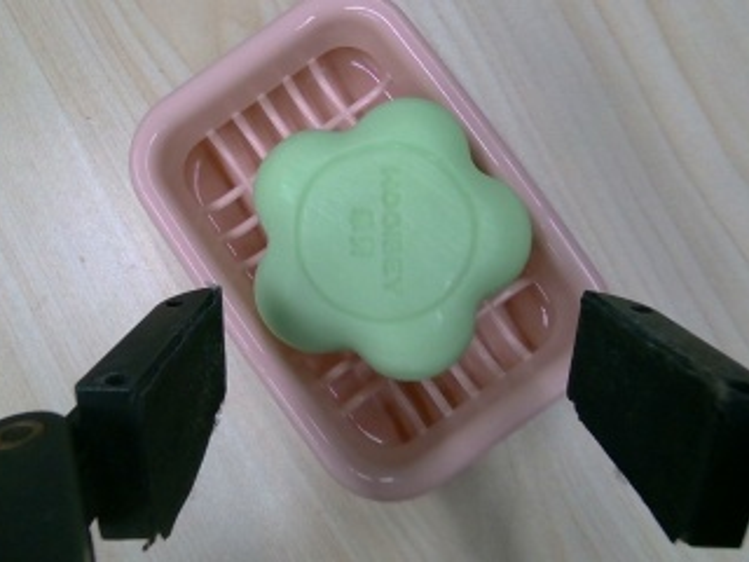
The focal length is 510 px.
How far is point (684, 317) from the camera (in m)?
0.157
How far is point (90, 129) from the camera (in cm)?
16.7
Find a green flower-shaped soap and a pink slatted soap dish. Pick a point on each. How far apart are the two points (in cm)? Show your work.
Green flower-shaped soap: pixel (394, 237), depth ≈ 11.0 cm
Pink slatted soap dish: pixel (204, 129), depth ≈ 13.8 cm
Difference across the image ≈ 5.8 cm
Depth difference = 13.8 − 11.0 = 2.8 cm
Total distance = √(difference across the image² + depth difference²) = √(5.8² + 2.8²) = 6.4 cm
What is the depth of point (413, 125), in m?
0.114
